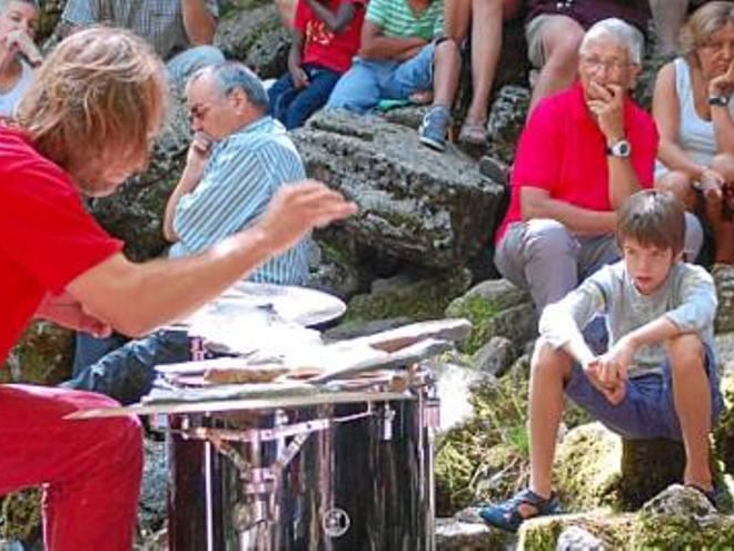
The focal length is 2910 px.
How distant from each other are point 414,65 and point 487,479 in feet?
14.1

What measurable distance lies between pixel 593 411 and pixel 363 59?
5.53 meters

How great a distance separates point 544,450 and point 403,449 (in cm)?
202

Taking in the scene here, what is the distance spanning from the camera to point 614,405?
9135mm

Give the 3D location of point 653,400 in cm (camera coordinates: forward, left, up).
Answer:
(917, -90, -39)

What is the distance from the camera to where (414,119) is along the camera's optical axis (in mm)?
13982

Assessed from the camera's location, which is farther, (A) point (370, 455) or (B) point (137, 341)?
(B) point (137, 341)

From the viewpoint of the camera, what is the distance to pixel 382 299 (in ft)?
44.2

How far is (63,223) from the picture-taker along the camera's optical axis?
21.2ft

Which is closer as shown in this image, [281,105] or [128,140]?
[128,140]

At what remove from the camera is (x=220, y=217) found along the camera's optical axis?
11.0 metres

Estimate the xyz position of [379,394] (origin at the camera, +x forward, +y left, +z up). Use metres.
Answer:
(7.05, -0.03, -0.29)

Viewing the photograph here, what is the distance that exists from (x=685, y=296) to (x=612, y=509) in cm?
79

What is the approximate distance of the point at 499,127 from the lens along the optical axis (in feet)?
45.3

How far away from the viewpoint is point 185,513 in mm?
7139

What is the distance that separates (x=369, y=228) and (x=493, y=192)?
0.58 meters

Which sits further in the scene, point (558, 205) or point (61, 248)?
point (558, 205)

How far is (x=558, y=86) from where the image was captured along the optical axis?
13057mm

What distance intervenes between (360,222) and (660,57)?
1.85 meters

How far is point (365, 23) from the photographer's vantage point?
14.5 metres

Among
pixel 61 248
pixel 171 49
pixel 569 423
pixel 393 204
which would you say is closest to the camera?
pixel 61 248

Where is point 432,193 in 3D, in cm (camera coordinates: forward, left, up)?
(1294, -29, 37)

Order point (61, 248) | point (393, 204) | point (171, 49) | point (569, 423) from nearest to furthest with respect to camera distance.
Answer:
point (61, 248) < point (569, 423) < point (393, 204) < point (171, 49)
